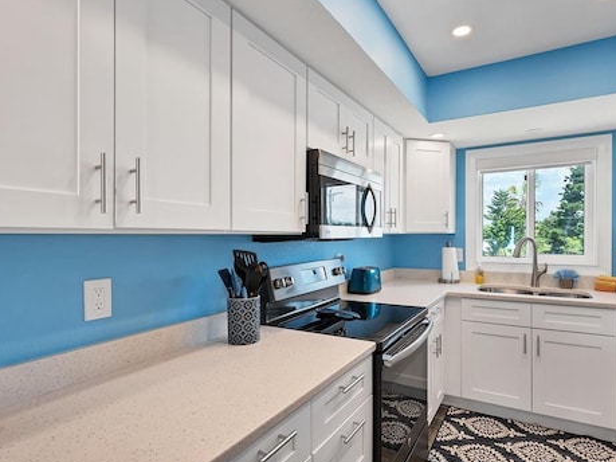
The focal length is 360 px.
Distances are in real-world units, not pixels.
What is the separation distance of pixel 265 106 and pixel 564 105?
1960 mm

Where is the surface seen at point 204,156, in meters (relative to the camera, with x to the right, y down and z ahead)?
(-0.33, -0.24, 1.17)

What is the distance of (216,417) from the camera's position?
2.89ft

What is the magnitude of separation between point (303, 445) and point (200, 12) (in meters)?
1.35

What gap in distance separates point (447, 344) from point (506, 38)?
2114mm

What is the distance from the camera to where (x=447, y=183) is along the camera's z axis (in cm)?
304

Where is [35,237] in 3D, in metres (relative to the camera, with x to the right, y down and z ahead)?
(-0.75, 0.02, 1.04)

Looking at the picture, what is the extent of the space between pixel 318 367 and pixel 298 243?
1.04 meters

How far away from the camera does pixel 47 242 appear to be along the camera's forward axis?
1068 mm

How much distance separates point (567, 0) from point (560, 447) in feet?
8.45

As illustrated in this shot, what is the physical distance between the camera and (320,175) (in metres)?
1.66

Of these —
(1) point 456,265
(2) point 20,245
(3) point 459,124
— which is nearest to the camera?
(2) point 20,245

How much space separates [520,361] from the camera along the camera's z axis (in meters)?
2.42

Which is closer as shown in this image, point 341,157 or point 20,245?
point 20,245

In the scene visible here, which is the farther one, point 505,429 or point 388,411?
point 505,429

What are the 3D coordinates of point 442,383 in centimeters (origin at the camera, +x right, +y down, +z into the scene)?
(101, 114, 261)

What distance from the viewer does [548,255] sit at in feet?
9.56

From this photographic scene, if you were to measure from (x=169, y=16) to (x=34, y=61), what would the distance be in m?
0.43

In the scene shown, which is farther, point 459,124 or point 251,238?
point 459,124

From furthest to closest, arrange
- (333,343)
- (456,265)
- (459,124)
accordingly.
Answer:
(456,265) > (459,124) > (333,343)

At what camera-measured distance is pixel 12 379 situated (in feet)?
3.21

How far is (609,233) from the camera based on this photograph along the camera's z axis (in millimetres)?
2639

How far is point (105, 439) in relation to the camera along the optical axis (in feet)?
2.64
